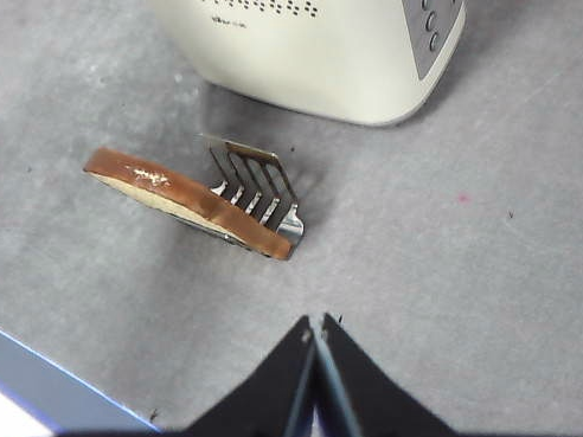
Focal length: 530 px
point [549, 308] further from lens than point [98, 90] No
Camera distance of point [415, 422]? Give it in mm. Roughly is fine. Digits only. 81
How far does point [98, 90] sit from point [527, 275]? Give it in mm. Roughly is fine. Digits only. 487
